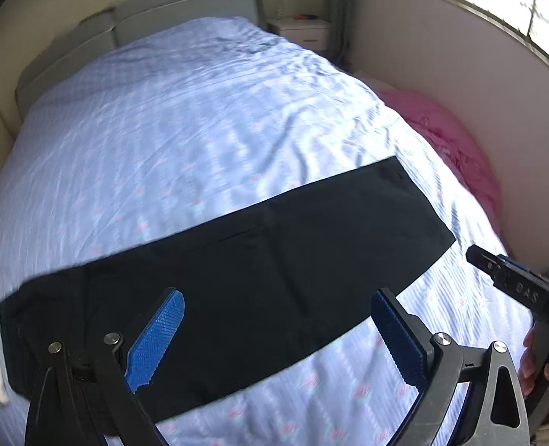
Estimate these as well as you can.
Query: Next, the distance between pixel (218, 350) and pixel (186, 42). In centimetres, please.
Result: 117.8 cm.
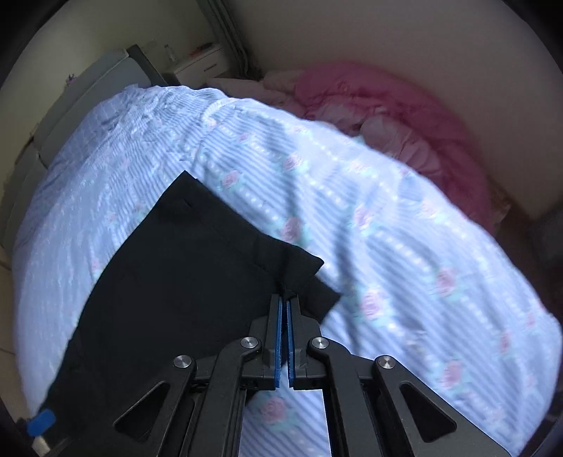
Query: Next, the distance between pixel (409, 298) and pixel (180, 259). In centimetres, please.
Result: 18.6 cm.
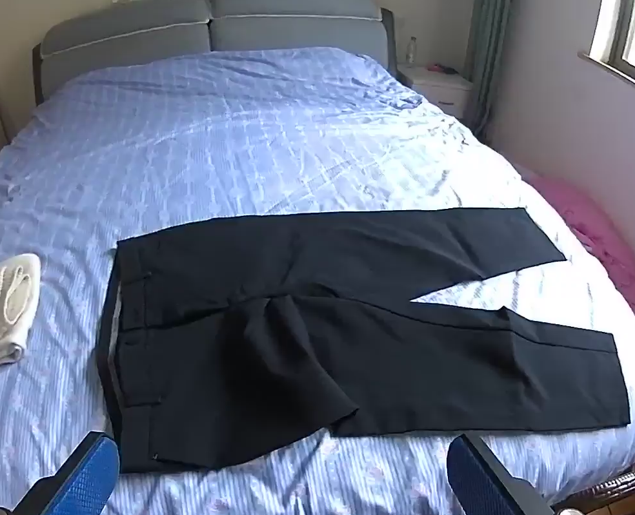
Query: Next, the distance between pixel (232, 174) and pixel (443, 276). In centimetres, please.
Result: 51.8 cm.
